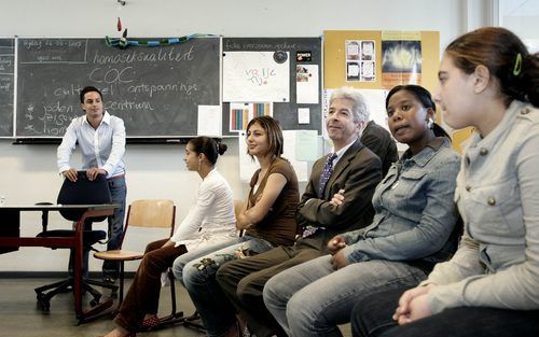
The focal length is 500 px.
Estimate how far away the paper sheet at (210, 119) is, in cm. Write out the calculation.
Endpoints: (209, 105), (209, 136)
True size ≈ 28.8 cm
Size in pixels = 136 − 105 = 31 px
Depth = focal length × true size ÷ size in pixels = 500 × 28.8 ÷ 31 = 464.5 cm
